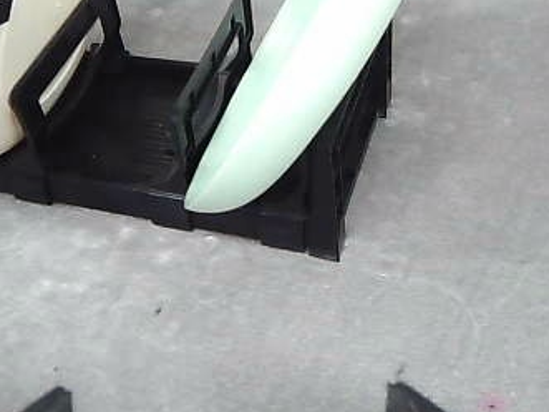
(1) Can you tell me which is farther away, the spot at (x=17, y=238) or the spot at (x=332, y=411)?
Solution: Farther: the spot at (x=17, y=238)
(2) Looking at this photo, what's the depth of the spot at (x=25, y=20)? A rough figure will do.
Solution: Its depth is about 34 cm.
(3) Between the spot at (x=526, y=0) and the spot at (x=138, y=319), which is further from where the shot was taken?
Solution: Looks like the spot at (x=526, y=0).
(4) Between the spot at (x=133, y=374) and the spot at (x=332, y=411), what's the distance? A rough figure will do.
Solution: Close to 9 cm.
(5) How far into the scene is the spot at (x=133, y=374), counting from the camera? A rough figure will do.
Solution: Roughly 34 cm from the viewpoint.
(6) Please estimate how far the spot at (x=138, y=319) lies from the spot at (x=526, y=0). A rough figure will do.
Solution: ~31 cm
